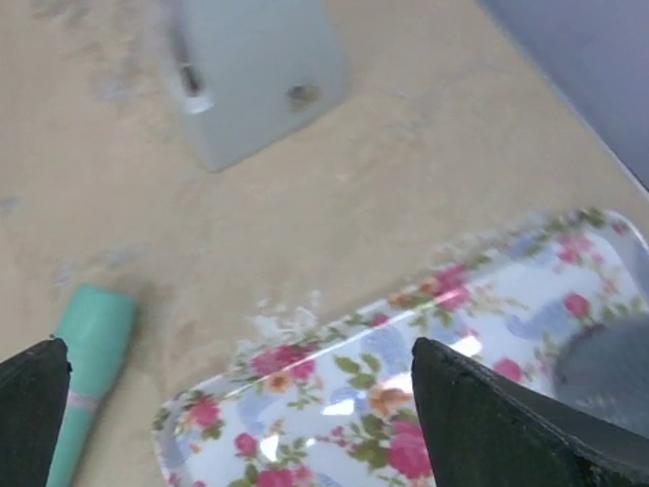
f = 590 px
Give me the range from the camera to pixel [536, 57]. Tell me briefly.
Depth: 43.6 cm.

How far does pixel [614, 8] lie from the point of view of this shot? Tell me briefly.
Around 35.9 cm.

what depth is pixel [568, 274] at
Tell me briefly.
Depth: 35.2 cm.

what is distance of pixel [207, 449] to the camera
Answer in a sentence.
It's about 33.9 cm away.

How far is pixel [329, 271] from me, looking through this camera? Tell me briefly.
Roughly 36.4 cm from the viewpoint.

How far back from the lens is pixel [310, 113]? Tell me briefly.
Maybe 38.0 cm.

How far away does pixel [342, 289] sit from the point where this was shot? Answer in a sentence.
The camera is 36.1 cm from pixel [342, 289].

